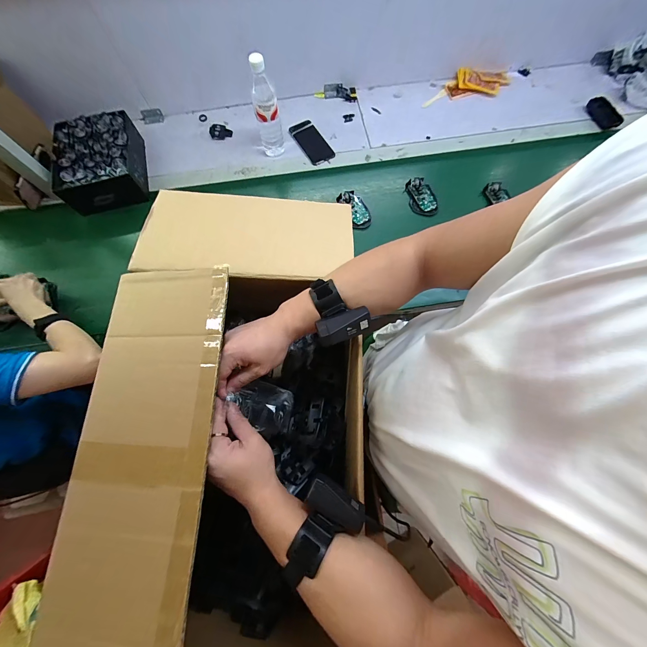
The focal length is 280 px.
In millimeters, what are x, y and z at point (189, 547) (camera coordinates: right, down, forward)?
(-143, 238, 294)

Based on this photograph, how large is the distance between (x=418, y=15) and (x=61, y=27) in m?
0.86

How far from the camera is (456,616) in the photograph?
253mm

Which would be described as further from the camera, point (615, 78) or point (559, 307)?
point (615, 78)

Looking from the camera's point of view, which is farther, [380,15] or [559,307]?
[380,15]

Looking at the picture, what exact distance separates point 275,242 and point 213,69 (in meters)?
0.70

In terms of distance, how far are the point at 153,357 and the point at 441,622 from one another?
1.383 ft

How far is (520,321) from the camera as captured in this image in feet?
0.68

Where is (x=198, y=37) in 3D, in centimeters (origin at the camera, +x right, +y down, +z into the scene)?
(-35.2, -80.4, 77.7)

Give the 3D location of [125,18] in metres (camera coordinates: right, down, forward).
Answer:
(-0.497, -0.766, 0.693)

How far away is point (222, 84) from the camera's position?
0.85 m

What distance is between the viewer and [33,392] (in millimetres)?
483

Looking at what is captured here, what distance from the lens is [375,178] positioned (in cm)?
77.5

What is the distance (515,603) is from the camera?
18.9 cm

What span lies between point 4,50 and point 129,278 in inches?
32.02

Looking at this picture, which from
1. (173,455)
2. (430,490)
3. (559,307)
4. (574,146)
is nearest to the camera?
(559,307)

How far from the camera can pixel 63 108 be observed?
2.570 ft

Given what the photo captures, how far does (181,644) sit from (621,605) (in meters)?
0.36

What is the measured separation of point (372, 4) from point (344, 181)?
1.193 ft

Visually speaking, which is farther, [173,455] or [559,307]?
[173,455]

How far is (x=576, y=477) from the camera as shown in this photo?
16.6cm

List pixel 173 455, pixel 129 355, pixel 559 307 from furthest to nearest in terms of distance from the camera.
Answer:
pixel 129 355
pixel 173 455
pixel 559 307

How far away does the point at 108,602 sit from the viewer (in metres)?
0.29
